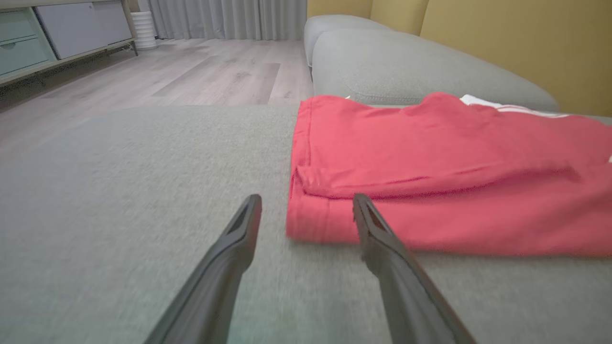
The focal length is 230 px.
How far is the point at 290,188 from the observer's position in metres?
0.172

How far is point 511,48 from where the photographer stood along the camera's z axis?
71.9 centimetres

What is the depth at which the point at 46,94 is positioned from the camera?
139.2cm

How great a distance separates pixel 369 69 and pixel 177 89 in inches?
52.84

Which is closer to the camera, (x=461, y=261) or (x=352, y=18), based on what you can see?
(x=461, y=261)

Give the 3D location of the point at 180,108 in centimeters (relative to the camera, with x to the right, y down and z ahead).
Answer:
(-17.6, -10.4, 32.7)

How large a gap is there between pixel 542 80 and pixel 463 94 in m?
0.332

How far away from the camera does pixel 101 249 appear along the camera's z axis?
141 mm

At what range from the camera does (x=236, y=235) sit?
0.080 metres

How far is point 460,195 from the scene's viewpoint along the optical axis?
0.541ft

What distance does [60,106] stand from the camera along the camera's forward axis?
1.242m

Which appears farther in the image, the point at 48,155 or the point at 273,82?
the point at 273,82

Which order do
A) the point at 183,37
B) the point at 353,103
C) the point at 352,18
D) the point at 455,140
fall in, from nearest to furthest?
the point at 455,140 < the point at 353,103 < the point at 352,18 < the point at 183,37

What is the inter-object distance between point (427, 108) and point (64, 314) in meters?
0.351

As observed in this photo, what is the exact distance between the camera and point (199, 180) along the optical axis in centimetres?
18.9

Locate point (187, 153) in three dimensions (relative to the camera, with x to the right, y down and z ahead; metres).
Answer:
(-0.113, -0.028, 0.222)

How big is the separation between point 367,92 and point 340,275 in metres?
0.481
